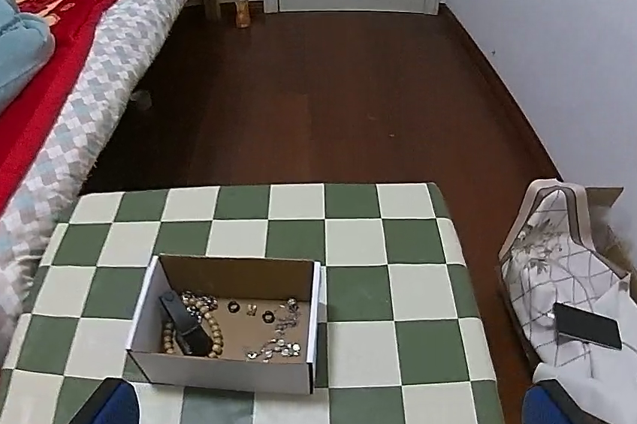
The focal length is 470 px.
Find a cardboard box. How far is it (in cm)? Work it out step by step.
Location: (267, 284)
Opposite edges: (219, 388), (226, 258)
Apparent span = sqrt((226 - 219)^2 + (388 - 258)^2) = 130 px
Actual span ≈ 13.5 cm
Distance = focal length * actual span / apparent span = 470 * 13.5 / 130 = 48.8 cm
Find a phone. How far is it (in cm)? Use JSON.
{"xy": [577, 324], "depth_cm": 76.1}
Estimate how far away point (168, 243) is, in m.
0.572
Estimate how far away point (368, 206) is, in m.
0.621
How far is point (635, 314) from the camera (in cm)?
77.6
